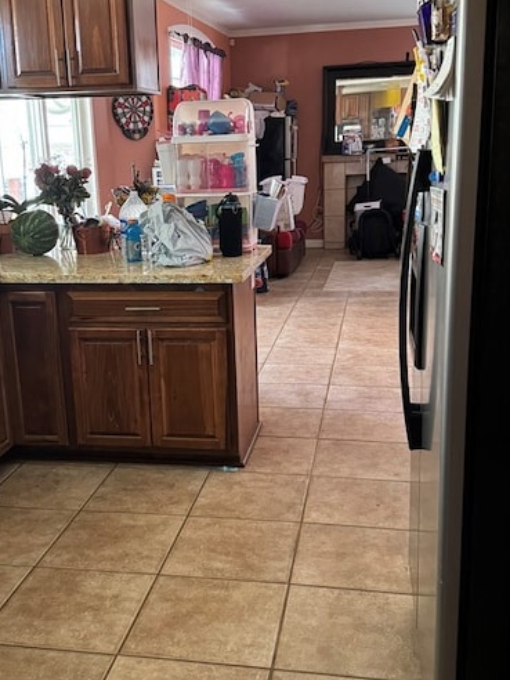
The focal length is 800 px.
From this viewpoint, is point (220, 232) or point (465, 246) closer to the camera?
point (465, 246)

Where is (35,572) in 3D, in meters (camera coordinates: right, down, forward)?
(-0.74, 0.79, 2.67)

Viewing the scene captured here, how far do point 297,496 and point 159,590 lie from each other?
84 centimetres

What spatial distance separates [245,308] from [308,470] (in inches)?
30.2

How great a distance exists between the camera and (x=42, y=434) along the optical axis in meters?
3.54

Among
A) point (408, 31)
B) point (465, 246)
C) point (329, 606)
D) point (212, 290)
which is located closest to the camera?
point (465, 246)

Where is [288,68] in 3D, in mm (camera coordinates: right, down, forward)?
(385, -3205, 9407)

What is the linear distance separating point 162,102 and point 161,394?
418 cm

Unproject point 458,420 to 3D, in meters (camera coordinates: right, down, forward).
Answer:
(0.38, 0.15, 1.54)

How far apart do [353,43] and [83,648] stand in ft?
27.5

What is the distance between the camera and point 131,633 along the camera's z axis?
234 centimetres

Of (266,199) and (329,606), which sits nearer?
(329,606)

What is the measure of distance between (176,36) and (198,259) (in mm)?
4275

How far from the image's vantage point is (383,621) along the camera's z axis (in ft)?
7.86

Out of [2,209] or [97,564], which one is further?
[2,209]

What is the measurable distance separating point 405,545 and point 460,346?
150 cm

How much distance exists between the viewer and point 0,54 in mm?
3455

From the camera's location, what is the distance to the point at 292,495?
324 cm

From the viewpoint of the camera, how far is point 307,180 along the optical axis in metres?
9.28

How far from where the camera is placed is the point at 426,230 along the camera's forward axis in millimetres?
1852

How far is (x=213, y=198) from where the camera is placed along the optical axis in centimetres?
381

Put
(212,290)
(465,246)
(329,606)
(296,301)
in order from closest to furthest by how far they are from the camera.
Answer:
(465,246) < (329,606) < (212,290) < (296,301)

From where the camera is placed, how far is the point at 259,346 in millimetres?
5421
